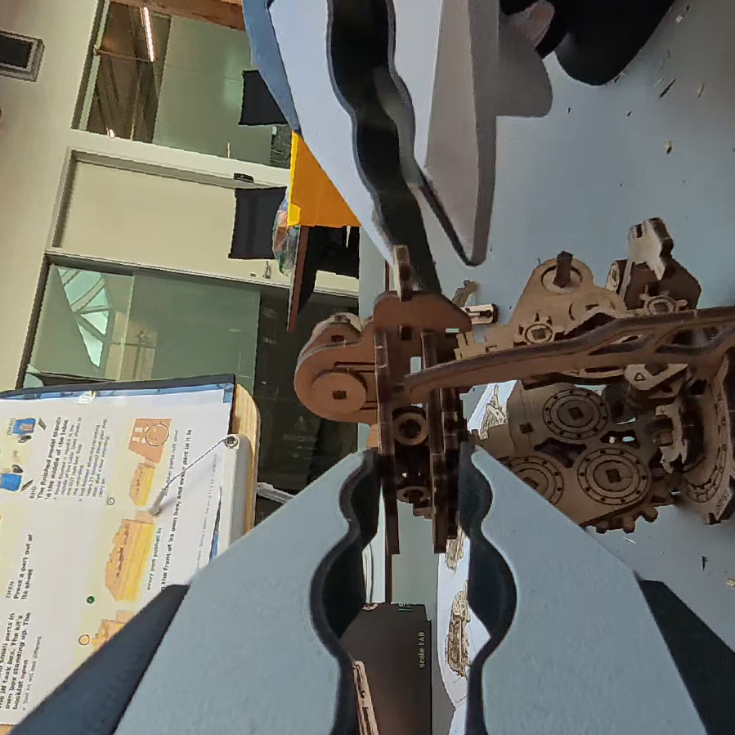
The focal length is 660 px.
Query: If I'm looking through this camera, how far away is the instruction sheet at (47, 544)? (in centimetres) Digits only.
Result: 56.9
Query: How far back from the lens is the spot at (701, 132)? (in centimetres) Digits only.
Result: 20.9
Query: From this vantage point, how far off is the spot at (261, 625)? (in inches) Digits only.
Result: 3.3
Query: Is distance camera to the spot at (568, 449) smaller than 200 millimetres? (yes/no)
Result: Yes.
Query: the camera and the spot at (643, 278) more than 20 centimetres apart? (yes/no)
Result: No.
